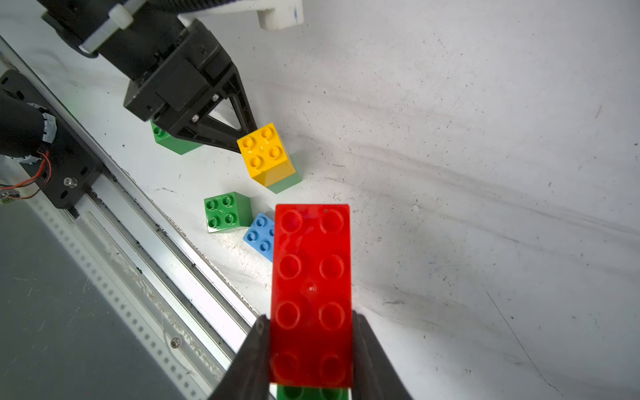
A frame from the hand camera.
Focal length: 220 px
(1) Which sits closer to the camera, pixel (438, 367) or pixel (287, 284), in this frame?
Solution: Pixel (287, 284)
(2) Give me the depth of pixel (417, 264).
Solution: Around 223 mm
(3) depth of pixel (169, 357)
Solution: Around 235 mm
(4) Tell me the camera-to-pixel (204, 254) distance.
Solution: Around 246 mm
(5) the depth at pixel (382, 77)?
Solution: Around 253 mm
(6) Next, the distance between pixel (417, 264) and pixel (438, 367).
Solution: Around 88 mm
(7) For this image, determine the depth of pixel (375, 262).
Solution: Around 227 mm
